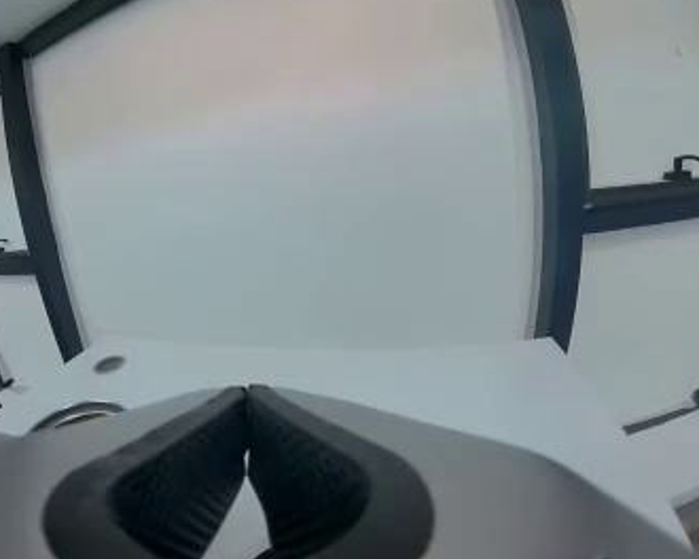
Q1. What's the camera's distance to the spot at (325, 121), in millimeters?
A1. 775mm

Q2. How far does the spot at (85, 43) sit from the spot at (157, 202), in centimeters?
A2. 68.1cm

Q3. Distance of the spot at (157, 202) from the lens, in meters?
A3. 0.857m

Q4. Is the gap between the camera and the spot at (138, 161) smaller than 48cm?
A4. no

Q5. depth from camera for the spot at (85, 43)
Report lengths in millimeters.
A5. 666mm

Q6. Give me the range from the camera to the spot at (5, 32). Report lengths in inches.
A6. 20.4in

